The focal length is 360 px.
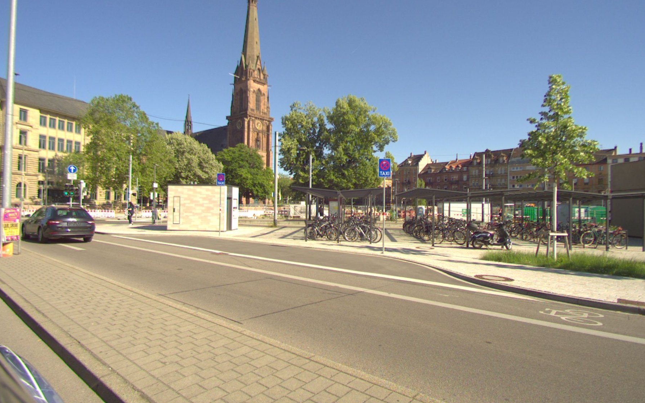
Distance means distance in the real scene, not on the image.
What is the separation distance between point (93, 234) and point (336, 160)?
48947mm

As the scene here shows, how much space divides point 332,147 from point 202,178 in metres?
26.7

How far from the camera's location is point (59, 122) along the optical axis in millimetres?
70904

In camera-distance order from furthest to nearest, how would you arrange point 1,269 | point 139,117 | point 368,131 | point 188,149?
point 188,149
point 139,117
point 368,131
point 1,269

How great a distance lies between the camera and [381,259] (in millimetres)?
11081

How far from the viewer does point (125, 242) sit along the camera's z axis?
1575cm

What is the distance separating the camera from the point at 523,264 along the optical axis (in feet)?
36.7

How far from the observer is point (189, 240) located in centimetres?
1680

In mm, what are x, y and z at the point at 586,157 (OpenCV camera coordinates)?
(7843, -1260, 10862)

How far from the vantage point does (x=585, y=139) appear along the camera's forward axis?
35.2 ft

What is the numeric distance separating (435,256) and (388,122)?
4861cm

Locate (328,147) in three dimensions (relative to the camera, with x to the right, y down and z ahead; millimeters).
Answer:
(1190, -10369, 70361)

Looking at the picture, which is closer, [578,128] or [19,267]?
[19,267]

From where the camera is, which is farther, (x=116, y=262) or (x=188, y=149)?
(x=188, y=149)

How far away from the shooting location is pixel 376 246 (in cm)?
1581

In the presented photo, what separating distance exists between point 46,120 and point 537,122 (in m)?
84.6

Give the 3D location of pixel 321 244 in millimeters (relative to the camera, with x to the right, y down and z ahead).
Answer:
(-42, 1877, 16117)

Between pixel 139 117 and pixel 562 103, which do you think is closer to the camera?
pixel 562 103

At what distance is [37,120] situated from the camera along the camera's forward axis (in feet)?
217

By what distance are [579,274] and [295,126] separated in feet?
190

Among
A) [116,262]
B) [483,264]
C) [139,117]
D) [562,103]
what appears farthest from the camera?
[139,117]

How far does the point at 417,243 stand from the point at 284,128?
4795 centimetres

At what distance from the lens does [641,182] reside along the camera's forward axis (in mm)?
21971
